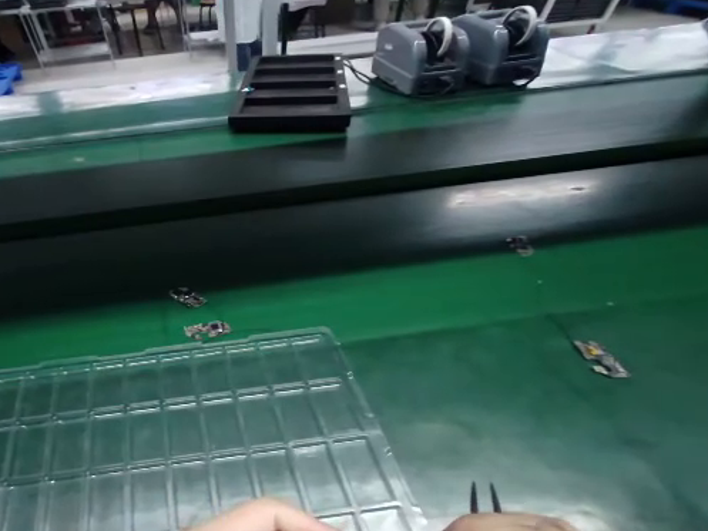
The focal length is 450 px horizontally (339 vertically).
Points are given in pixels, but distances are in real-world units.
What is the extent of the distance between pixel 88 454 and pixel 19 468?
0.055m

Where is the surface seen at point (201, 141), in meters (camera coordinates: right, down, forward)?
(-0.276, -0.308, 0.790)

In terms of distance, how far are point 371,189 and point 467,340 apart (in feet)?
1.172

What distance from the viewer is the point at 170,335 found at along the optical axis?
0.428 metres

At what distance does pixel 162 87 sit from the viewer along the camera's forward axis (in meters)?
0.959

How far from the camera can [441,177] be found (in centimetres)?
76.0

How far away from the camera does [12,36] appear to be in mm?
2984

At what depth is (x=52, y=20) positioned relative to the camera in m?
3.385

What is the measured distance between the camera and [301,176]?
0.831 meters

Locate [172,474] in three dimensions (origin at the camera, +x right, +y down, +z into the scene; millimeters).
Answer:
(-130, 207, 307)

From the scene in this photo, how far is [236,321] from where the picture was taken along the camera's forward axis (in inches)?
17.98

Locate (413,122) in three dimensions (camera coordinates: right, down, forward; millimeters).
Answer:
(100, -354, 920)

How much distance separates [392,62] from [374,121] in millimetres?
228

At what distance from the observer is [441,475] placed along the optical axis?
36.1 cm

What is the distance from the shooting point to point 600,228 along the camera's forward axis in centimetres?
67.6

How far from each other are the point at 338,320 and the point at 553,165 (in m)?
0.548
